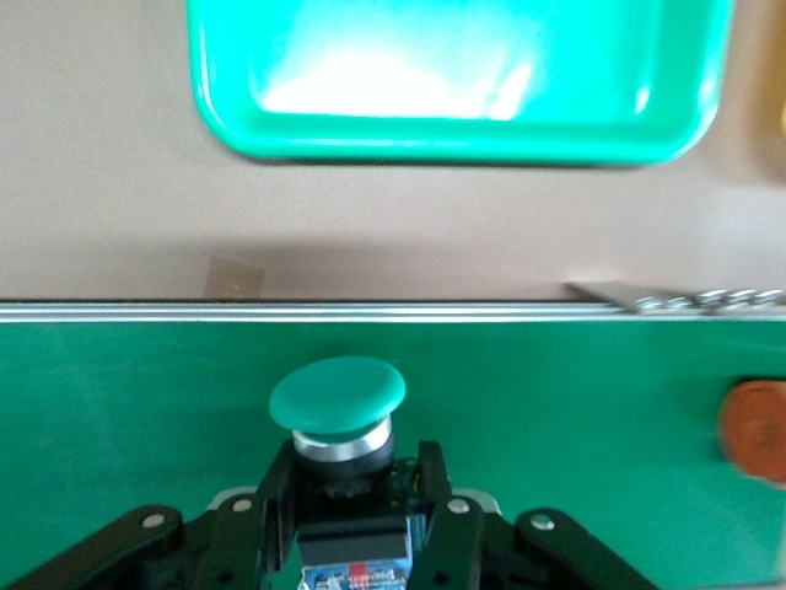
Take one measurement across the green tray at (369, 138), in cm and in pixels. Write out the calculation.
True span ≈ 25.5 cm
Opposite edges: (192, 82), (721, 82)
Span in the image = 721 - 192 = 529 px
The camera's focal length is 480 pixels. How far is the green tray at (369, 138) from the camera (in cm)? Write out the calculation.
Depth = focal length · true span / span in the image = 480 · 25.5 / 529 = 23.1 cm
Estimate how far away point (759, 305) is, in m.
0.221
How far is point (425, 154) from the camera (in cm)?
23.0
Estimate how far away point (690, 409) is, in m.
0.224
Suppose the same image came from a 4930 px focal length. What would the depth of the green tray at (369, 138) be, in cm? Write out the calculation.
Depth = focal length · true span / span in the image = 4930 · 25.5 / 529 = 237.6 cm
